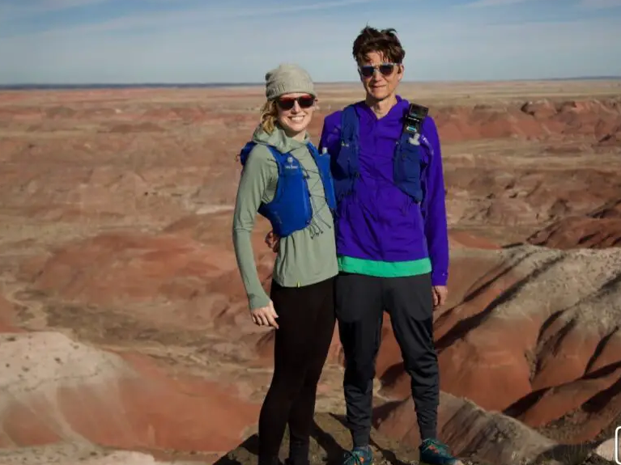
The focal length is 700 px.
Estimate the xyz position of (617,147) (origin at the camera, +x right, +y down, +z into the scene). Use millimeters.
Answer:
(27439, -7605, 61592)

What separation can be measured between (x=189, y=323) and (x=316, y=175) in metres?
21.1

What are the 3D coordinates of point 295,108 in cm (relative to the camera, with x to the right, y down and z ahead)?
(-8, -68, 385)

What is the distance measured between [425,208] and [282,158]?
1023mm

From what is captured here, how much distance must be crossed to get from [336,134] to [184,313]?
21.5 metres

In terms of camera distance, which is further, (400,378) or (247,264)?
(400,378)

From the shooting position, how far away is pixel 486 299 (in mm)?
20415

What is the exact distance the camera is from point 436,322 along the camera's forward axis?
20.5m

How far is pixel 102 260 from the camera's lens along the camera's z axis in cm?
2749

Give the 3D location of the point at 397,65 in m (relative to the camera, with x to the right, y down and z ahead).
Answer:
(0.49, -0.96, 3.97)

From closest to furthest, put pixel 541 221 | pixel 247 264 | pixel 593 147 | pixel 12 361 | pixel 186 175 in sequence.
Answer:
pixel 247 264 < pixel 12 361 < pixel 541 221 < pixel 186 175 < pixel 593 147

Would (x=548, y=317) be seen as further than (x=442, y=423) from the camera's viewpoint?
Yes

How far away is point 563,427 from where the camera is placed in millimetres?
14180

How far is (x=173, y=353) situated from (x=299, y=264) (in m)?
18.6

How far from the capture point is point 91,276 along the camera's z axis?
27002 mm

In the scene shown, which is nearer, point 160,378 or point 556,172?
point 160,378

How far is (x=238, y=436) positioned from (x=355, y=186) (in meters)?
11.8

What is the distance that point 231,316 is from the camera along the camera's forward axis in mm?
24139

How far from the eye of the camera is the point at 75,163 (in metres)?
50.9

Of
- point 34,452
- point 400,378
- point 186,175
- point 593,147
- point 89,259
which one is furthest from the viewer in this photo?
point 593,147

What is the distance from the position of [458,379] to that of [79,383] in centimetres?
899

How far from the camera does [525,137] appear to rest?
74.1 meters

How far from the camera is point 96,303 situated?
25770mm
